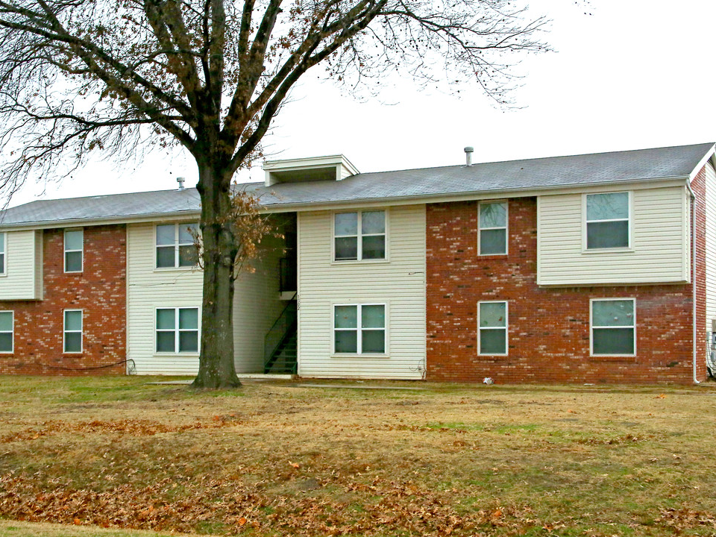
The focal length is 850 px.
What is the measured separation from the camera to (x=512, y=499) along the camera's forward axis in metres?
8.00

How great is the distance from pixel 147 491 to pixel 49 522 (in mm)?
1083

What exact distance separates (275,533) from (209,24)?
34.2 ft

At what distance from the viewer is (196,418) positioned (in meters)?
12.9

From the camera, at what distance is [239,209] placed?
17091mm

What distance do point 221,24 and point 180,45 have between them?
2.92 feet

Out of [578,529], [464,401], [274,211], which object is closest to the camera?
[578,529]

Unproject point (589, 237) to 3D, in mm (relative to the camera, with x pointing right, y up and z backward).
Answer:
(5401, 722, -20003)

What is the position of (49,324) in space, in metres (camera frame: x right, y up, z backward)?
(-9.45, -1.73, -25.90)

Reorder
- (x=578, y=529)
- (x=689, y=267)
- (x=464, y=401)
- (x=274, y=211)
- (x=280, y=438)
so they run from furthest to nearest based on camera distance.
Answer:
1. (x=274, y=211)
2. (x=689, y=267)
3. (x=464, y=401)
4. (x=280, y=438)
5. (x=578, y=529)

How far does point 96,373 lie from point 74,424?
12973 millimetres

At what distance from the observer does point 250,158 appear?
680 inches

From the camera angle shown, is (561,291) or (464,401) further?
(561,291)

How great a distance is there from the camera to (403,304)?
21923 mm

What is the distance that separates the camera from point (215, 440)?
35.9ft

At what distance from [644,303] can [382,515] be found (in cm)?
1338

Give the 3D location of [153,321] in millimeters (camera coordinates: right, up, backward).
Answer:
(-5997, -1541, -24823)

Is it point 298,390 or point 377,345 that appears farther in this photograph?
point 377,345

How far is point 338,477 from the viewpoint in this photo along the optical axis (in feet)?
29.8

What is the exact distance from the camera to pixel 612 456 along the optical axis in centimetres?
904

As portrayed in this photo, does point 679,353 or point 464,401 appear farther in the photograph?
point 679,353

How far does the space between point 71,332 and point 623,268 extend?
16.0 m

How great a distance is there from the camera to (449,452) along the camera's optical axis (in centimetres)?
951
